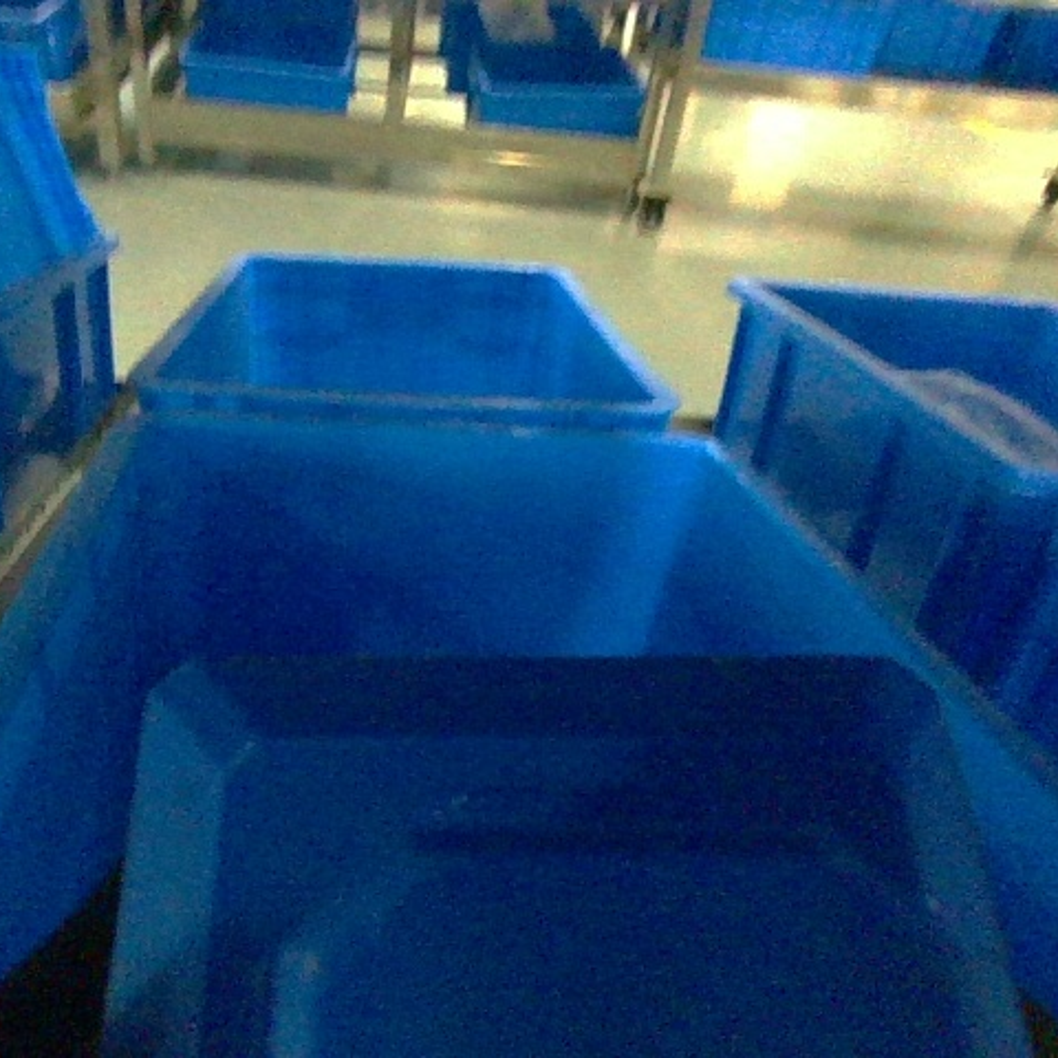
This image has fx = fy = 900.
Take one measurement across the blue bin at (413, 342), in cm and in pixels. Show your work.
Physical size ~ 31.6 cm
Edges: (170, 332), (632, 351)
Apparent size = sqrt((632 - 170)**2 + (351 - 332)**2) = 462 px
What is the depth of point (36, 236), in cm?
70.2
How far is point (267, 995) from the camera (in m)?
0.07
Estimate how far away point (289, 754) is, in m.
0.09
